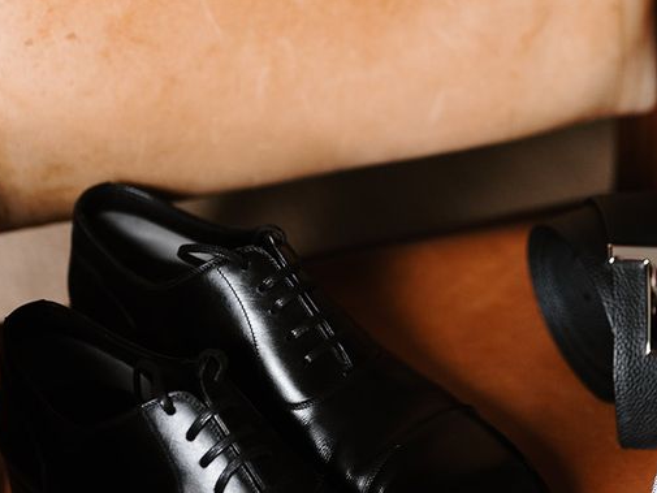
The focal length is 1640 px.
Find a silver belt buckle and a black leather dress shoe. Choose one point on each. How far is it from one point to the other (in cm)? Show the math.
Silver belt buckle: pixel (653, 282), depth ≈ 72.8 cm
Black leather dress shoe: pixel (301, 363), depth ≈ 73.1 cm
Difference across the image ≈ 16.1 cm
Depth difference = 73.1 - 72.8 = 0.3 cm
Distance = √(difference across the image² + depth difference²) = √(16.1² + 0.3²) = 16.1 cm
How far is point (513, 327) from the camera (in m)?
0.813
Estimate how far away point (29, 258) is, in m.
1.041
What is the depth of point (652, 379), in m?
0.721
